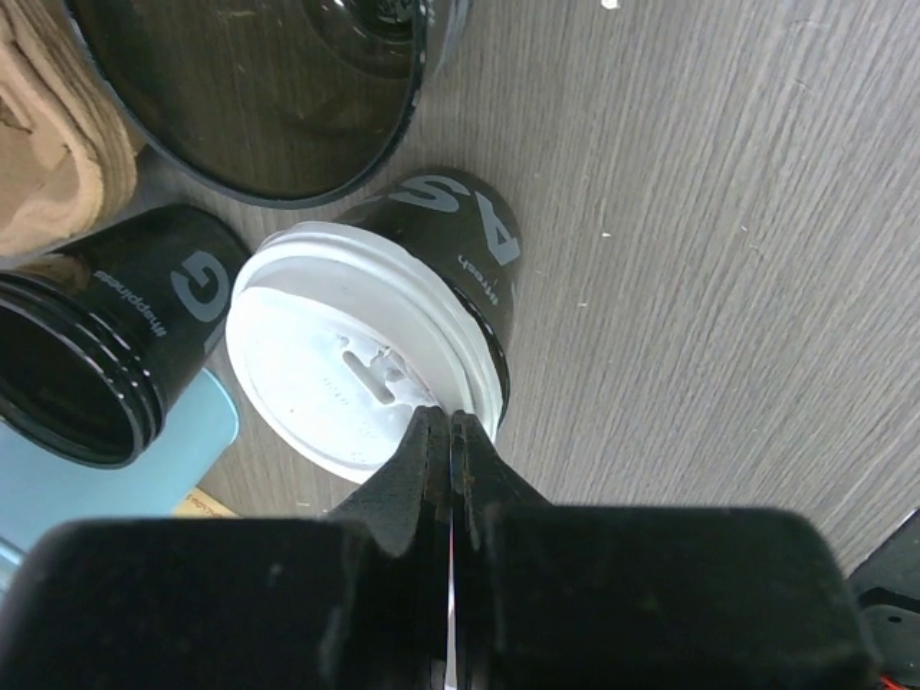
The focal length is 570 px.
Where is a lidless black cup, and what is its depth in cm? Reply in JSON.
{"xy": [112, 316], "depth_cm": 20.3}
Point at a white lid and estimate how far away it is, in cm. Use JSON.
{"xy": [350, 337], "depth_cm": 14.6}
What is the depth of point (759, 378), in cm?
24.4
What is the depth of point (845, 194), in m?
0.19
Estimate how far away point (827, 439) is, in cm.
25.3
